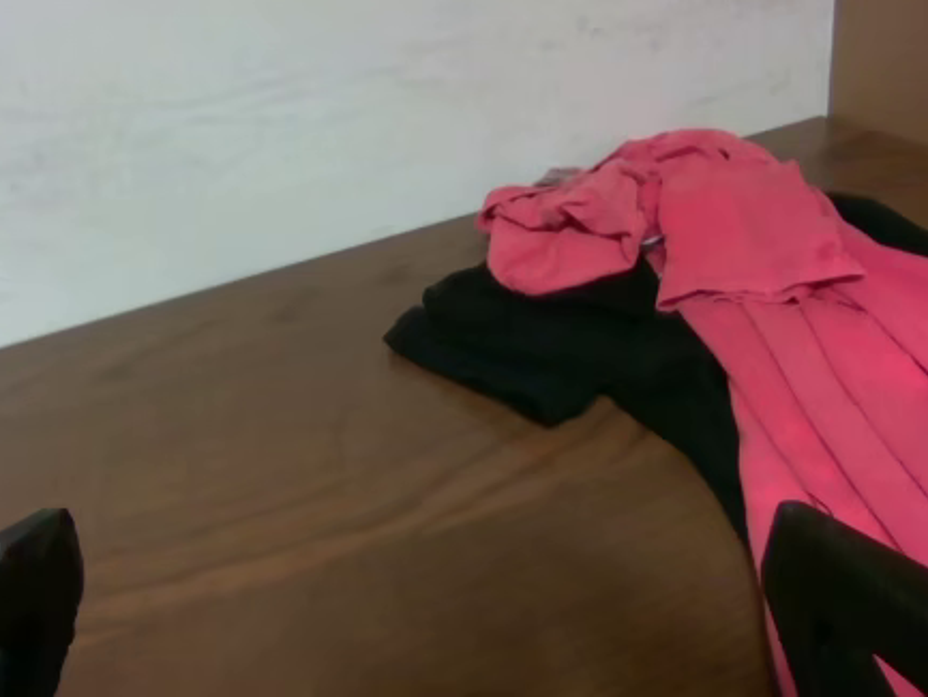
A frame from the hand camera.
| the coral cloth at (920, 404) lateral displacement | 21.9 centimeters right |
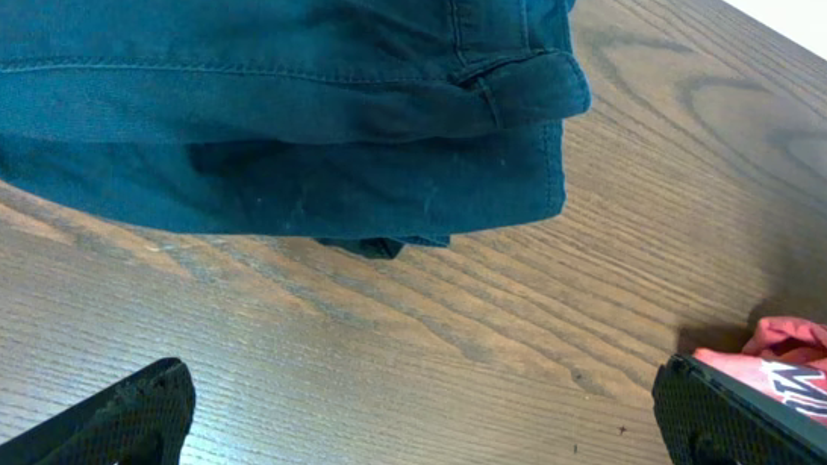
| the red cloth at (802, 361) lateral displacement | 27.6 centimeters right |
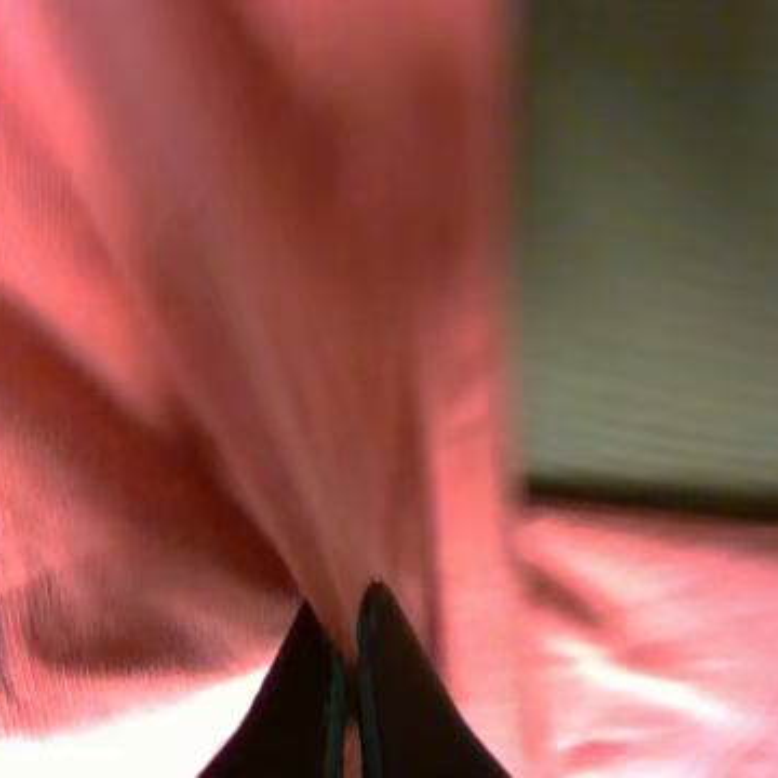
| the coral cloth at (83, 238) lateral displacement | 4.4 centimeters left |
